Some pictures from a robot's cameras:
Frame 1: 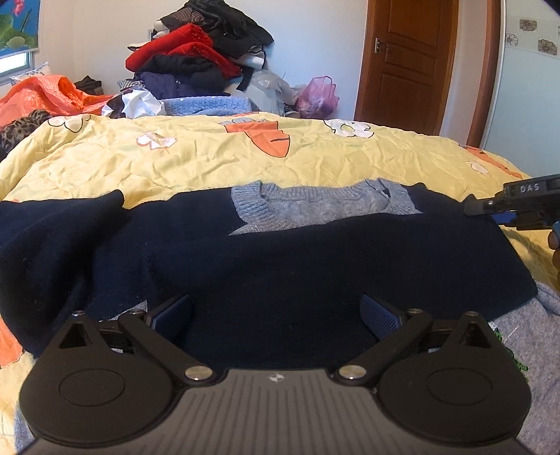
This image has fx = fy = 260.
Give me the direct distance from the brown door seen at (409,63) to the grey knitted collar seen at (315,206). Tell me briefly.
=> 90.2 in or so.
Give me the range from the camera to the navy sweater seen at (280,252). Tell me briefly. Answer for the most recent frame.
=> 6.4 in, roughly.
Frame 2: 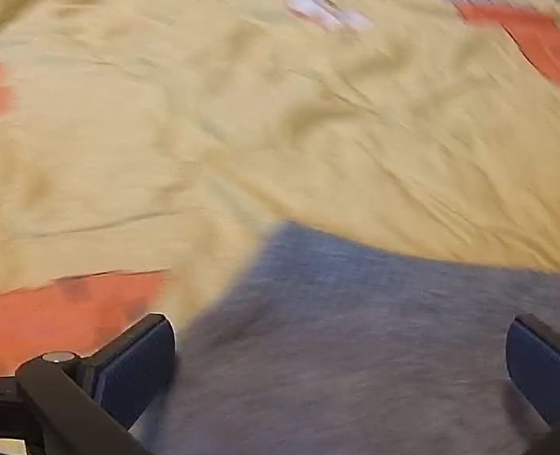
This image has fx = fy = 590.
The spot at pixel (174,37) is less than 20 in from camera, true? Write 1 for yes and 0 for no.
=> 1
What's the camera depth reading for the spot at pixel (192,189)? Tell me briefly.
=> Estimated at 9.6 in.
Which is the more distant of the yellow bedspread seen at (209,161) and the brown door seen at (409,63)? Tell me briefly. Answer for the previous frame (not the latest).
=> The brown door is deeper.
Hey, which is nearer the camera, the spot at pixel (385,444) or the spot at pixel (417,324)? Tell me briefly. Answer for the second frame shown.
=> That's the spot at pixel (385,444).
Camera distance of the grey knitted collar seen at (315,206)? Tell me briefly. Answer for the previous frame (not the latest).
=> The depth is 9.4 in.
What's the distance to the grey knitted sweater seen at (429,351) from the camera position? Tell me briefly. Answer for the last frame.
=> I'd estimate 6.6 in.
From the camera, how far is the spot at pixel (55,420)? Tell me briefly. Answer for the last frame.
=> About 3.1 in.
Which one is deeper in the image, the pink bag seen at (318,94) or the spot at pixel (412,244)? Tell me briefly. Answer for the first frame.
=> It would be the pink bag seen at (318,94).
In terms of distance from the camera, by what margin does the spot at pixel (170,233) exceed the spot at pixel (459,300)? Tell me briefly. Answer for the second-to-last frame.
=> The gap is 1.9 in.
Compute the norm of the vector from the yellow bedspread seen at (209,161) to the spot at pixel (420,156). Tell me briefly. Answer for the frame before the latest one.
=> My estimate is 13.0 in.
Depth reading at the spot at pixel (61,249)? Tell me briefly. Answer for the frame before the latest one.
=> Looks like 5.0 in.
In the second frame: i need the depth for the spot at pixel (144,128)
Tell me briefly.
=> Roughly 11.0 in.
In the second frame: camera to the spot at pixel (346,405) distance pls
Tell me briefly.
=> Its depth is about 5.9 in.
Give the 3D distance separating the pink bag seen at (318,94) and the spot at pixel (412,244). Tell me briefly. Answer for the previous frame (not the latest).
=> They're about 69.7 in apart.
